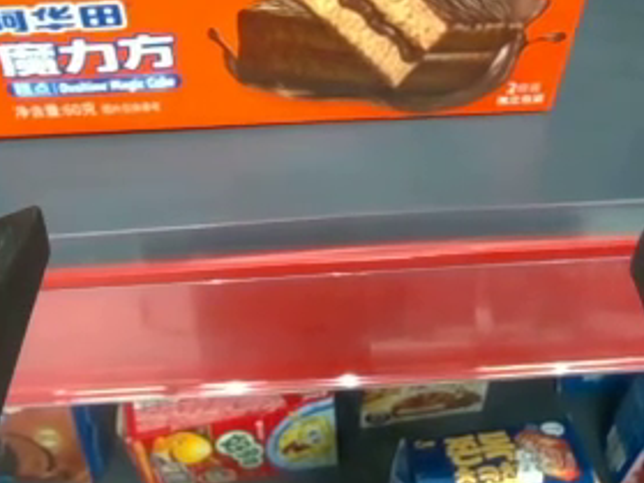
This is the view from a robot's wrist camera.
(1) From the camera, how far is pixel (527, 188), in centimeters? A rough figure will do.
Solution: Approximately 22 centimeters.
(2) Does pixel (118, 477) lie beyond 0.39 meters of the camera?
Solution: Yes.
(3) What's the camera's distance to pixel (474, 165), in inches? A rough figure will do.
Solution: It's 9 inches away.
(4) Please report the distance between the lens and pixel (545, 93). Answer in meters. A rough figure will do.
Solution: Approximately 0.24 meters.
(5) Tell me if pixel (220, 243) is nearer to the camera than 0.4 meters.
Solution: Yes.
